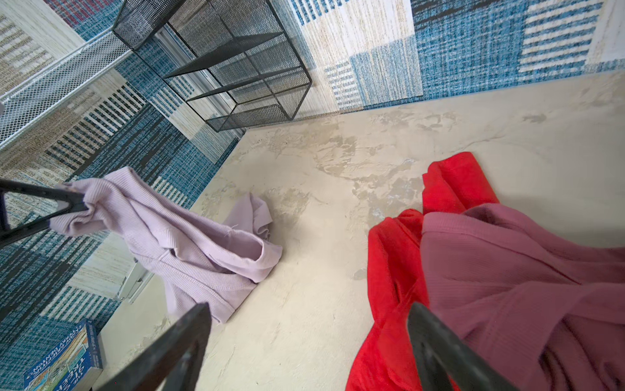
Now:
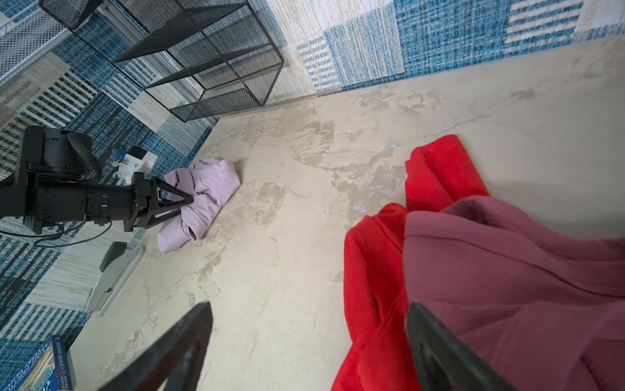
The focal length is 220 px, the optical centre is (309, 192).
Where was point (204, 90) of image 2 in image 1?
[236, 104]
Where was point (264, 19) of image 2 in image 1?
[297, 45]
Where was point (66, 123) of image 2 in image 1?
[118, 128]
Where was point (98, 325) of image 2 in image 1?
[128, 311]
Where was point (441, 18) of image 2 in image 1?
[459, 49]
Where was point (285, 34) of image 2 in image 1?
[314, 58]
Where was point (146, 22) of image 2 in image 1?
[193, 45]
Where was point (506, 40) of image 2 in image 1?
[520, 70]
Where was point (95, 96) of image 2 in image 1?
[143, 106]
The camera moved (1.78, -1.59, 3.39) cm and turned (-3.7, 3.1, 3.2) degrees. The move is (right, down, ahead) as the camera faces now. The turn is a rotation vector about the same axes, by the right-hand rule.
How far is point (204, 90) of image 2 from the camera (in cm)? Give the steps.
Match in image 1: (236, 104)
Lens distortion: small
Corrected for the turn = (236, 104) rotated by (3.7, -3.1, -3.2) degrees = (215, 90)
Disparity in x = 215 − 204 = 11 px
Pixels from centre = 215 − 309 = -94 px
Depth = (focal length × move right − pixels from centre × move ahead) ÷ disparity = (220 × 1.78 − (-94) × 3.39) ÷ 11 = (391.6 − (-318.66)) ÷ 11 = 710.26 ÷ 11 = 64.6 cm
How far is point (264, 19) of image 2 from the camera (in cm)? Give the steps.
Match in image 1: (297, 45)
Lens distortion: small, but non-square pixels can throw off triangulation
Depth ≈ 43.6 cm
